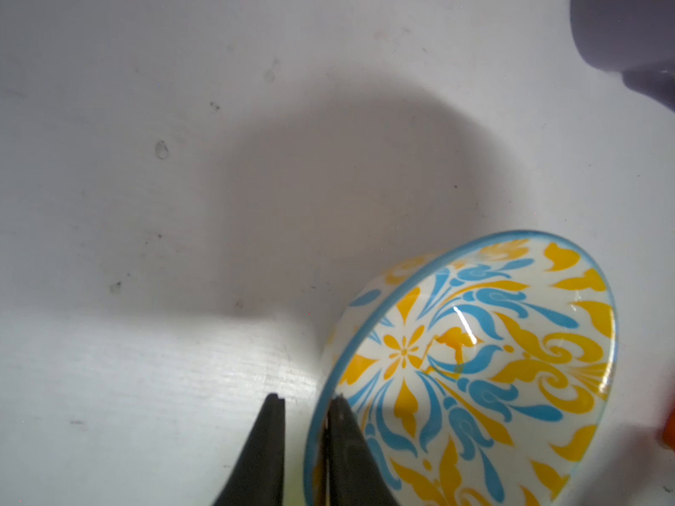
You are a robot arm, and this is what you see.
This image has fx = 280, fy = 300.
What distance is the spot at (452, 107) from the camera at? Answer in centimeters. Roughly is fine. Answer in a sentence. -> The spot at (452, 107) lies at roughly 13 cm from the camera.
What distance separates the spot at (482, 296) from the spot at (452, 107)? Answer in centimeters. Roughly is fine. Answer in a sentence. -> In the real scene, the spot at (482, 296) and the spot at (452, 107) are separated by 8 cm, point to point.
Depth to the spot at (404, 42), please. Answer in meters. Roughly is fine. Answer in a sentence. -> From the viewpoint of this photo, the spot at (404, 42) is 0.11 m away.
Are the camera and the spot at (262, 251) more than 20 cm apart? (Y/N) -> N.
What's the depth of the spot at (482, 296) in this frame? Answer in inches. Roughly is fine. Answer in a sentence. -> In this image, the depth of the spot at (482, 296) is roughly 5 in.
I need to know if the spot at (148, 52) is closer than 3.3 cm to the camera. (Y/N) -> N.
